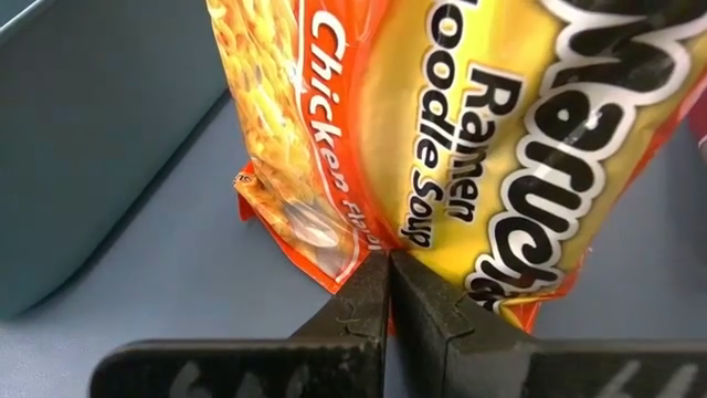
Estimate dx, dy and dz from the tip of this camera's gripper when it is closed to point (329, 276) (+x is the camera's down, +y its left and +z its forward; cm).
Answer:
(0.5, 1.9, 0.4)

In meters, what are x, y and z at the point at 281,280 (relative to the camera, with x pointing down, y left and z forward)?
(0.026, 0.025, 0.118)

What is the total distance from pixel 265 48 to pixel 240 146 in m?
0.083

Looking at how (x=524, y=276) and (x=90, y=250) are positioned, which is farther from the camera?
(x=90, y=250)

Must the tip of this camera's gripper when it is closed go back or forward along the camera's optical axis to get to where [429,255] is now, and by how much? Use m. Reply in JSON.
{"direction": "back", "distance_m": 0.022}

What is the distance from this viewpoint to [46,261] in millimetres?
129

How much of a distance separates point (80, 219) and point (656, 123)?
0.170m

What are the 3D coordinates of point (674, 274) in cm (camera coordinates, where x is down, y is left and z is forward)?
(1.8, -8.1, 9.0)

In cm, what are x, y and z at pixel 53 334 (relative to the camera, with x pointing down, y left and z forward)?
(4.9, 11.1, 13.0)

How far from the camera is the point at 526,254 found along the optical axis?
0.230 feet

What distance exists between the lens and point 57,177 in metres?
0.121

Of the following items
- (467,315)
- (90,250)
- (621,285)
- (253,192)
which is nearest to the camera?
(467,315)

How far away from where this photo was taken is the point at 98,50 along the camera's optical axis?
11.9cm

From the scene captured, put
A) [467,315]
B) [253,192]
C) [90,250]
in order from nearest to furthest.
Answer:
[467,315] → [253,192] → [90,250]

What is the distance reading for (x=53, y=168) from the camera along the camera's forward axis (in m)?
0.119

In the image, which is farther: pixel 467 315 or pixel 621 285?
pixel 621 285

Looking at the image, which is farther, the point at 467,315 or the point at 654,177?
the point at 654,177

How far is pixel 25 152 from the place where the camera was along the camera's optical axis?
0.110 metres

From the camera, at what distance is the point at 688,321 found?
0.084 m

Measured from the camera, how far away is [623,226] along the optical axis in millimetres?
100

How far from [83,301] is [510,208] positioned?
0.504 ft

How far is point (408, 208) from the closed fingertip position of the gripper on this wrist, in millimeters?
32

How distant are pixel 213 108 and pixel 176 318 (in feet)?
0.336

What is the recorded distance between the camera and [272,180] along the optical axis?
109mm

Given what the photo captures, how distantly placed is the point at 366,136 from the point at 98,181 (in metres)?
0.117

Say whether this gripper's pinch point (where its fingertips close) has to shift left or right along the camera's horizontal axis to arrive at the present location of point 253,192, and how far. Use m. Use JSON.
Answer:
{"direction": "left", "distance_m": 0.045}

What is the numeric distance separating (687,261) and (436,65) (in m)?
0.086
